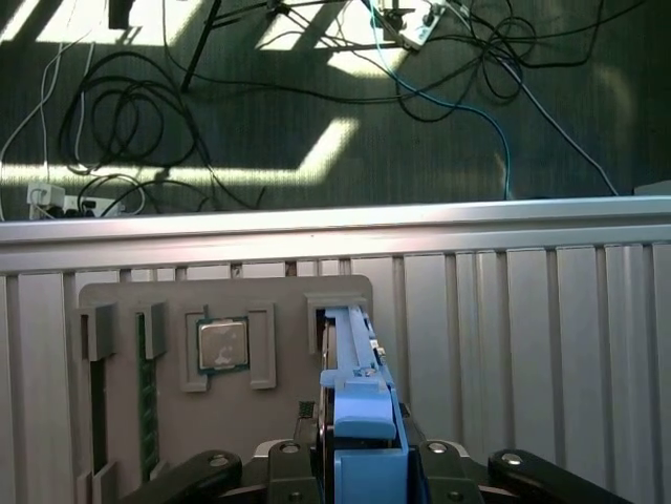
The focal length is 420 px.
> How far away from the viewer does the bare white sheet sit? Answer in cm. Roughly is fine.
I don't see any bare white sheet in this image.
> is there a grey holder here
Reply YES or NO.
YES
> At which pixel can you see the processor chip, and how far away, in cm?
(x=221, y=344), 28cm
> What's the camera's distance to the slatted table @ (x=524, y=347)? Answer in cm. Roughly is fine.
32cm
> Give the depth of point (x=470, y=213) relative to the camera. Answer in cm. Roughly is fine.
31cm
